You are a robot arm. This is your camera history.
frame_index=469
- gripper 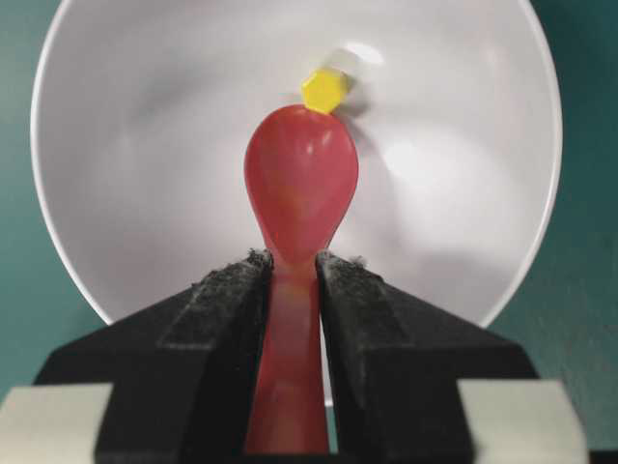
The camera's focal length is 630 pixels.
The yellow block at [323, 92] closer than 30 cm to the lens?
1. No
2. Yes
2
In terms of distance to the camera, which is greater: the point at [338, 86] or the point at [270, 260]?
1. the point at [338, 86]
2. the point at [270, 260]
1
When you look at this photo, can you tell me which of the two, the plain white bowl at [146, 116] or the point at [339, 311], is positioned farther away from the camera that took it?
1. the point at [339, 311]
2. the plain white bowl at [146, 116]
2
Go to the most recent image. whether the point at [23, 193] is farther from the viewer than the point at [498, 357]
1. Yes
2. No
1
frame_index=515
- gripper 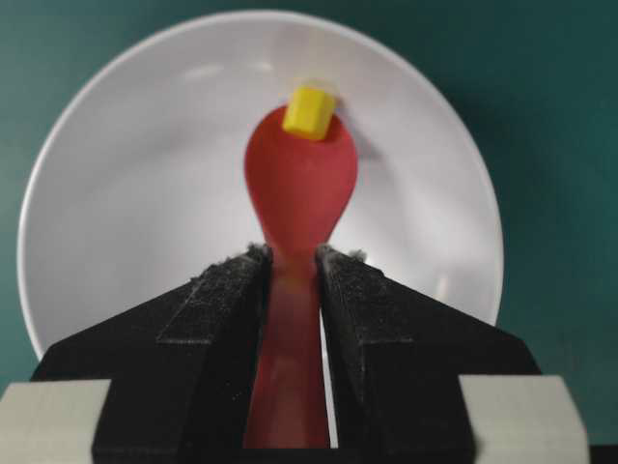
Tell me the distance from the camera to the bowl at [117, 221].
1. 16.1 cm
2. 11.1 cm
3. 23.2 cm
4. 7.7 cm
3
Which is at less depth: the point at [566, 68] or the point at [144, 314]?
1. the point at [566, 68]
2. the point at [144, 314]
2
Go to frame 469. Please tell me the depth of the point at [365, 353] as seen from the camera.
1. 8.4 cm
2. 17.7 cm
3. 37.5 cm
1
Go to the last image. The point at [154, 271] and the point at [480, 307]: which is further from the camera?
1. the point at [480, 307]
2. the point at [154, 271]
2
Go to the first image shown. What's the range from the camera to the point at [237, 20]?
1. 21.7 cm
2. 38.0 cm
1
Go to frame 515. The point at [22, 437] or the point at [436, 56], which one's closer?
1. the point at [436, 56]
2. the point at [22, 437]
2
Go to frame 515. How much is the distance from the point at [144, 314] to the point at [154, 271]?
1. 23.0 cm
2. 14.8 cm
2
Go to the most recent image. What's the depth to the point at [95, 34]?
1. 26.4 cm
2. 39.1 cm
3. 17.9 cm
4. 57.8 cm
1
